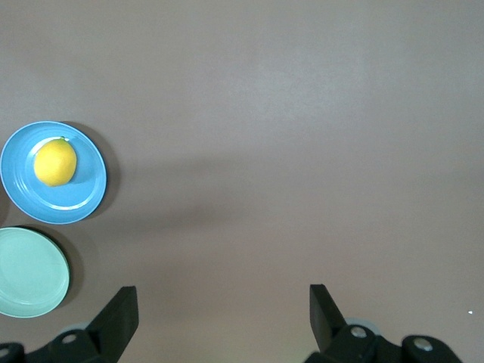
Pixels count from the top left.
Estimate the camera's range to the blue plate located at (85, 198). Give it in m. Close to 0.57 metres.
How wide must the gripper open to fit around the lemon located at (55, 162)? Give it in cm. 8 centimetres wide.
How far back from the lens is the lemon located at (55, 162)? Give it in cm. About 51 centimetres.
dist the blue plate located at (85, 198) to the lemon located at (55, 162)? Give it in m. I'd say 0.10 metres.
